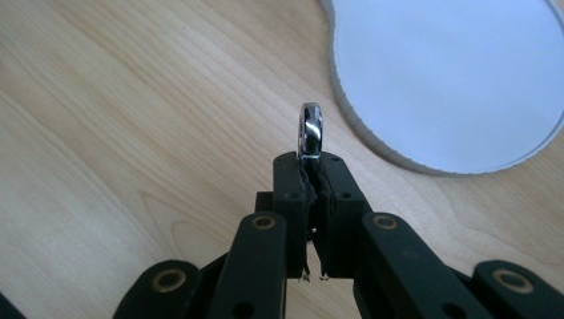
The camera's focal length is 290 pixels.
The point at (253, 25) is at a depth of 0.21 m.
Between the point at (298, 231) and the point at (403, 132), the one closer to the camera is the point at (298, 231).
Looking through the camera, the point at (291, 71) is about 0.21 m away.
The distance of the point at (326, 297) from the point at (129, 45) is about 0.22 m.
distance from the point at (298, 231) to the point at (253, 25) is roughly 0.18 m
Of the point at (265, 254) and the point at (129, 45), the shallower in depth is the point at (265, 254).
